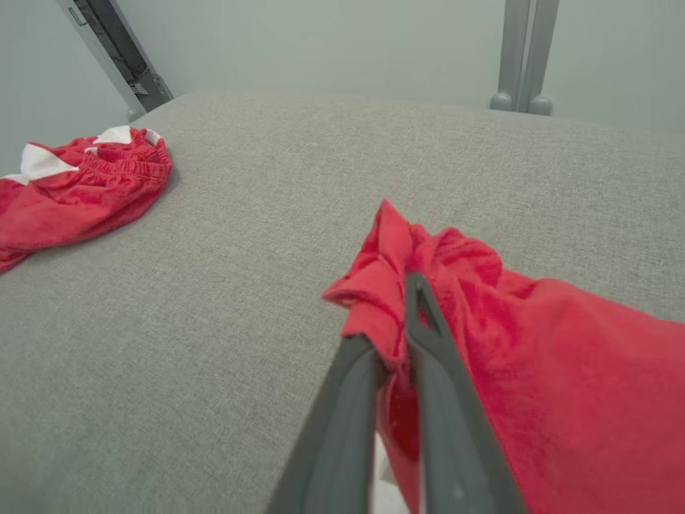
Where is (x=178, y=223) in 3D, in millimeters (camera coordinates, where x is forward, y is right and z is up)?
(333, -146, 30)

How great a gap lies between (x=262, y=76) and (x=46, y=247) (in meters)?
0.715

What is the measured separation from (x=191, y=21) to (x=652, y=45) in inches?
37.85

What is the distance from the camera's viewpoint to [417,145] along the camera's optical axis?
336mm

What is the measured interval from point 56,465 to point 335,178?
28.5 cm

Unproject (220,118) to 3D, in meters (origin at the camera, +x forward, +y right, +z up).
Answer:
(0.470, -0.155, 0.177)

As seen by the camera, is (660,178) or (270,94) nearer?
(660,178)

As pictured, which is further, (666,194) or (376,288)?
(666,194)

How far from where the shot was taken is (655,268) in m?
0.197

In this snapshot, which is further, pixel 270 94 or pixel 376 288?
pixel 270 94

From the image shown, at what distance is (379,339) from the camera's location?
8.3 centimetres

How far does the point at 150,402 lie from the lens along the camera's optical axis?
0.236 m

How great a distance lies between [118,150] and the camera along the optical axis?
0.405 metres

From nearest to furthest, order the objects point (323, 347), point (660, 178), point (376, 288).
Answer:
point (376, 288)
point (323, 347)
point (660, 178)

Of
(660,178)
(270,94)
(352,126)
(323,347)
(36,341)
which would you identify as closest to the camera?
(323,347)

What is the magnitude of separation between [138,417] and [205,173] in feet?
0.776

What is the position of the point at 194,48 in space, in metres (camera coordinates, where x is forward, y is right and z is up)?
(0.950, -0.384, 0.545)

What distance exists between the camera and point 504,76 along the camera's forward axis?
1.969 ft

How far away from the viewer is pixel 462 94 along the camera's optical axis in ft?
2.183

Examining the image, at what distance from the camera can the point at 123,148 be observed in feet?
1.362

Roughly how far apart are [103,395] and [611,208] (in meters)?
0.379

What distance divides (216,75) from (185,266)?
87.6 centimetres

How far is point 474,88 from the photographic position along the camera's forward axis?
643 millimetres
